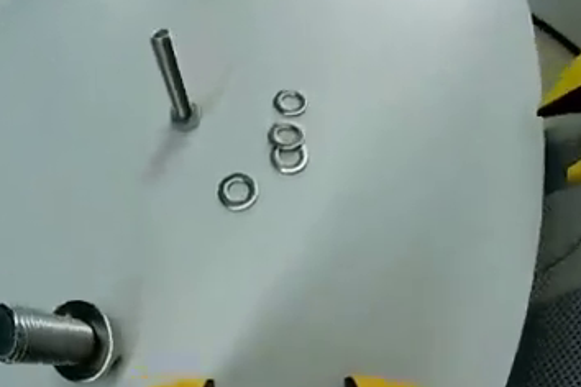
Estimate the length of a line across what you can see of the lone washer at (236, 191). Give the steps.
Physical span ≈ 2.0 cm
Edge pixels: (217, 191), (258, 191)
Apparent span = 258 - 217 = 41 px
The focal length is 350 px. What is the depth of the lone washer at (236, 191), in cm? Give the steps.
Distance = focal length * physical span / apparent span = 350 * 2.0 / 41 = 17.1 cm
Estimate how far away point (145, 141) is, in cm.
18.1
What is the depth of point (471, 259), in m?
0.16
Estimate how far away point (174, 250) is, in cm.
16.1
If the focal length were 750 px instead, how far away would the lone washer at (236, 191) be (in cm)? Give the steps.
Distance = focal length * physical span / apparent span = 750 * 2.0 / 41 = 36.6 cm
